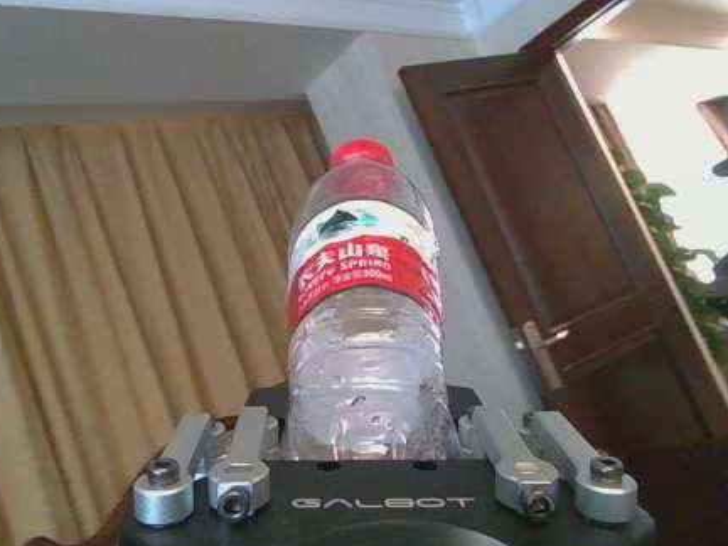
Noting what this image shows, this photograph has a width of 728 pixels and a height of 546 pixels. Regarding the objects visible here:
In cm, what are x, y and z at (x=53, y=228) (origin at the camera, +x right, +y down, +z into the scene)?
(-114.6, -16.4, 237.6)

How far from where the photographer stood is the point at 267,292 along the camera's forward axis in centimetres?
286.4

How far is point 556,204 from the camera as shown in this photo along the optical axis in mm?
2552

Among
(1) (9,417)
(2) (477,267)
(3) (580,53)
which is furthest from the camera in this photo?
(3) (580,53)

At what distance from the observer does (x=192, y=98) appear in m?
2.581

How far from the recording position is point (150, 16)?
1937 millimetres

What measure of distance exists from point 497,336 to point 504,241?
1.091ft

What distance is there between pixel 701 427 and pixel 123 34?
2423 mm

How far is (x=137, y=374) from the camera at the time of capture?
2362 millimetres

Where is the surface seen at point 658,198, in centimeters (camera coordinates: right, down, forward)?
(118.7, -30.5, 273.5)

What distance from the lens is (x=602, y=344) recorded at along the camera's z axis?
2.427 metres

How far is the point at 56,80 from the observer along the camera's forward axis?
2.089 meters

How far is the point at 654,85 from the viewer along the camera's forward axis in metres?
2.671

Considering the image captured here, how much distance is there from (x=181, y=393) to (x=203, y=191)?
2.925ft

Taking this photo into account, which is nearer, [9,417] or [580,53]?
[9,417]

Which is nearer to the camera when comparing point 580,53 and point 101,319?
point 101,319

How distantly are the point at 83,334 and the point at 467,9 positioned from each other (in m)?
2.182

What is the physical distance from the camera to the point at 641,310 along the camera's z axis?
257.5cm

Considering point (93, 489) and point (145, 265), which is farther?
point (145, 265)

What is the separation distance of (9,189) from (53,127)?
1.113ft

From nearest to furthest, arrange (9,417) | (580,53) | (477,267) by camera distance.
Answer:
(9,417)
(477,267)
(580,53)

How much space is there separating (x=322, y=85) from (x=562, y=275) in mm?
1239

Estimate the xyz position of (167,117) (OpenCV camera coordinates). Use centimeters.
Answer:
(-85.0, -67.5, 280.7)
